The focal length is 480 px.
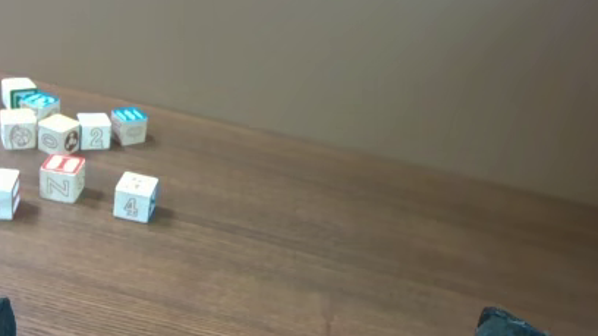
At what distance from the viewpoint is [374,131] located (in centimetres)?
63.7

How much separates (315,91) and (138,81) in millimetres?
231

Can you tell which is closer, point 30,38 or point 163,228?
point 163,228

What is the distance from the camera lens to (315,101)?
0.617 m

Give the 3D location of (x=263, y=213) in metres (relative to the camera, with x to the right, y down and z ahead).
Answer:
(-0.035, 0.044, 0.459)

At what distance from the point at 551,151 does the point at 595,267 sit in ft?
0.571

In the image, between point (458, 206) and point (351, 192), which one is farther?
point (458, 206)

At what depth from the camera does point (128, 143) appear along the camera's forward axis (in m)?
0.506

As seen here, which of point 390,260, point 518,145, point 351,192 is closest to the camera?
point 390,260

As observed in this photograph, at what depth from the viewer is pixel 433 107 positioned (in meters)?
0.624

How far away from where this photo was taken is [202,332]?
0.314 metres

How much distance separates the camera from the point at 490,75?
0.606 m

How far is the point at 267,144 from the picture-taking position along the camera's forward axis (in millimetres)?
594

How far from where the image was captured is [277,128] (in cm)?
63.4

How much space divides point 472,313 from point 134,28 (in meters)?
0.480

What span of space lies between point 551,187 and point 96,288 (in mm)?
602

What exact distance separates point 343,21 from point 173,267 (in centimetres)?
36.0

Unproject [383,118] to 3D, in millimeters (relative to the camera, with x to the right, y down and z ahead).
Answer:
(107, -65, 630)

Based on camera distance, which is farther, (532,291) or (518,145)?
(518,145)

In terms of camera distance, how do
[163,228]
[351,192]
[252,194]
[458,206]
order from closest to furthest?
[163,228] < [252,194] < [351,192] < [458,206]

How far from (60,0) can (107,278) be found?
39.2 centimetres

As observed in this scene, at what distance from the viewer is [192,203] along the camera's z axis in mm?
442

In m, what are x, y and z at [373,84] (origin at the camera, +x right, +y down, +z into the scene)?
(0.091, -0.105, 0.608)
